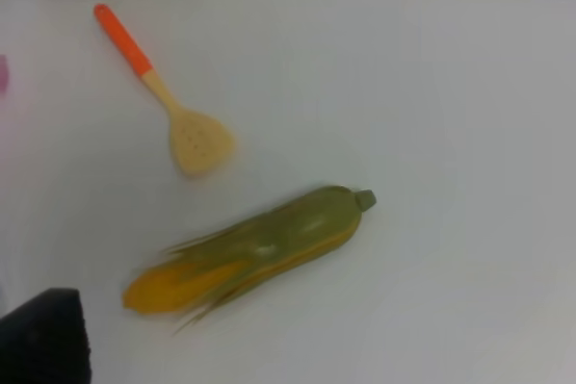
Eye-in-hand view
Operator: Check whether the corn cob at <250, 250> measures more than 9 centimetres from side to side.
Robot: No
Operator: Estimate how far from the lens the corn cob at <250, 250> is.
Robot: 46.7 centimetres
